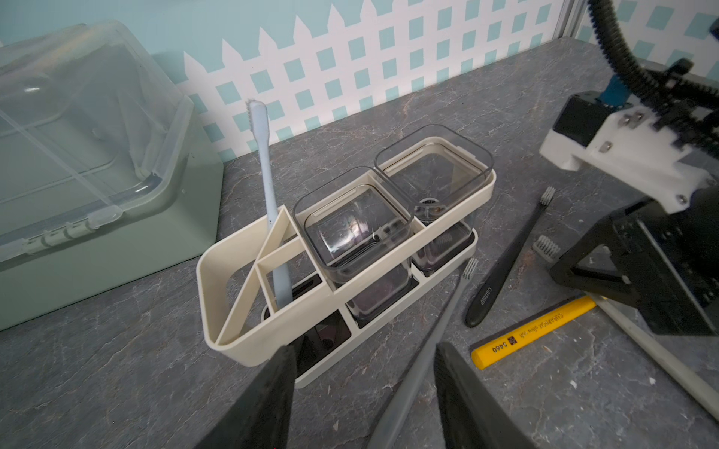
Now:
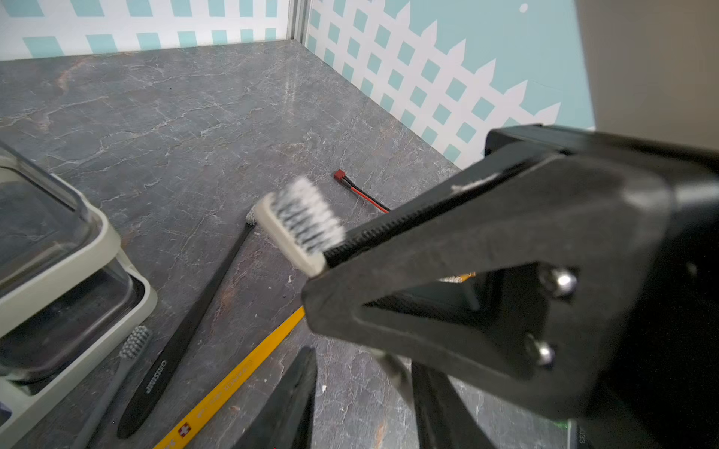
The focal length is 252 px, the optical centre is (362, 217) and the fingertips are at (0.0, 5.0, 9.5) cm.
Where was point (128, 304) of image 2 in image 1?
[466, 242]
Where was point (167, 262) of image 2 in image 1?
[478, 223]
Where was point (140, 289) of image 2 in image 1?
[473, 235]
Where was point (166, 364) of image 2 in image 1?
[491, 290]
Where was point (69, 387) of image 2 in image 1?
[436, 282]
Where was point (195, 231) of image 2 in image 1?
[494, 204]
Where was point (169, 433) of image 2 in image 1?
[500, 337]
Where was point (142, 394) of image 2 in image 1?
[478, 304]
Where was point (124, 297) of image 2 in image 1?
[465, 237]
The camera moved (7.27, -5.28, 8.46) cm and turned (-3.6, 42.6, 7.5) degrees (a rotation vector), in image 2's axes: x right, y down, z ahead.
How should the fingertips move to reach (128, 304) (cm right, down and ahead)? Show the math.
Same point in image 1: (466, 242)
Lens distortion: small
Without the rotation = (466, 242) rotated by (3.6, -42.6, -7.5) degrees = (271, 224)
Disparity in x = 271 - 128 = 143 px
Pixels from centre = 271 - 362 = -91 px
Depth = (focal length * move right - pixels from centre * move ahead) / disparity = (252 * 7.27 - (-91) * 8.46) / 143 = (1832.04 - (-769.86)) / 143 = 2601.9 / 143 = 18.2 cm
Right of the camera: about -17.0 cm
Down from the camera: about 5.9 cm
From the fingertips = (right, down, depth) - fingertips = (-17.0, 5.9, 18.2) - (0.0, 5.0, 9.5) = (-17.0, 0.9, 8.7) cm
Between the fingers? no
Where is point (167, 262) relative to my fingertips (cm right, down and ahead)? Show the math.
Same point in image 1: (478, 223)
Lens distortion: small
Without the rotation = (478, 223) rotated by (3.6, -42.6, -7.5) degrees = (280, 204)
Disparity in x = 280 - 167 = 113 px
Pixels from centre = 280 - 362 = -82 px
Depth = (focal length * move right - pixels from centre * move ahead) / disparity = (252 * 7.27 - (-82) * 8.46) / 113 = (1832.04 - (-693.72)) / 113 = 2525.76 / 113 = 22.4 cm
Right of the camera: about -17.4 cm
Down from the camera: about 3.7 cm
From the fingertips = (right, down, depth) - fingertips = (-17.4, 3.7, 22.4) - (0.0, 5.0, 9.5) = (-17.4, -1.3, 12.9) cm
Between the fingers? no
